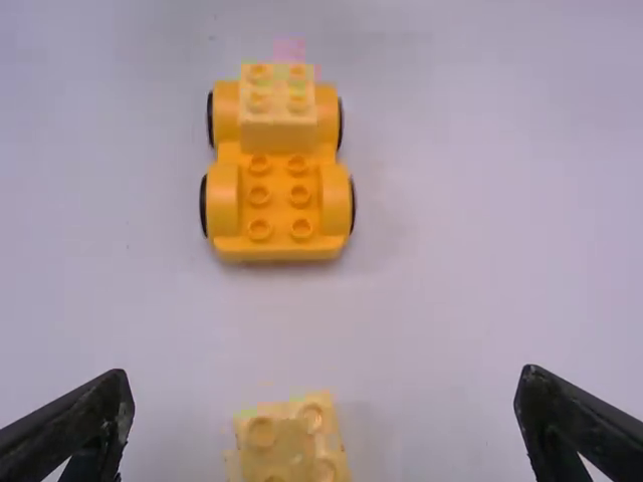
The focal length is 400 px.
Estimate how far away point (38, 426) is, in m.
0.067
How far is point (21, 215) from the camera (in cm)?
16.6
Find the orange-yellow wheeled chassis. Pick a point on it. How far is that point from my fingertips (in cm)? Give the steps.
Where the fingertips would meet: pixel (325, 390), depth ~ 9.5 cm
Orange-yellow wheeled chassis: pixel (279, 206), depth ~ 15.9 cm
Forward = object depth - fingertip depth = 15.9 - 9.5 = 6.4 cm
Right of the fingertips ~ -1.8 cm
Down from the fingertips ~ -5.1 cm
Straight-line distance = sqrt(forward**2 + right**2 + down**2) = sqrt(6.4**2 + (-1.8)**2 + (-5.1)**2) = 8.4 cm
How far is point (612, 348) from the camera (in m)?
0.171
